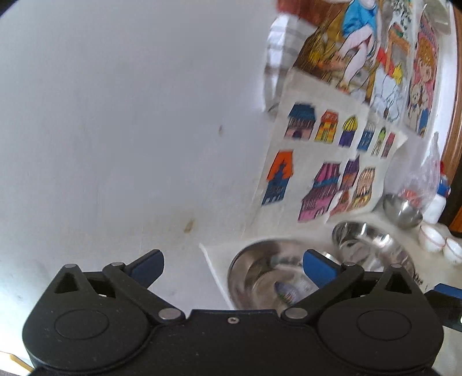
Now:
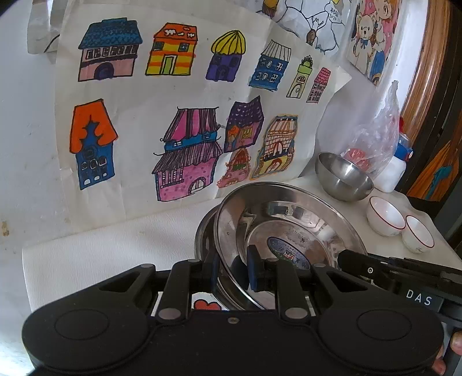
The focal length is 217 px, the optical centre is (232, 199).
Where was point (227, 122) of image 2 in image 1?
[344, 172]
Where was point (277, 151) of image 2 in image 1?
[363, 192]
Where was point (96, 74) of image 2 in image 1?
[293, 135]
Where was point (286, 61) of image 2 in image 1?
[373, 132]
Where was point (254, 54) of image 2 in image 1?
[360, 130]
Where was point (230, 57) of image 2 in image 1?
[350, 132]
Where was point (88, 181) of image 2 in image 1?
[268, 200]
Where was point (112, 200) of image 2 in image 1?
[276, 216]
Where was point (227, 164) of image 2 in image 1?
[338, 199]
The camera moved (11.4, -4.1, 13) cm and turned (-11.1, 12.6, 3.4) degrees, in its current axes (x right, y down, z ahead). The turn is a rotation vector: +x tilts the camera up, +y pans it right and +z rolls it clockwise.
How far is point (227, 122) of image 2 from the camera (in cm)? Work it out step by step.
In image 1: (344, 172)
Lens distortion: too large to triangulate
Depth ≈ 22.1 cm
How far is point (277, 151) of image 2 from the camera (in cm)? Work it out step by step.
In image 1: (363, 192)
Lens distortion: too large to triangulate
Depth ≈ 30.9 cm
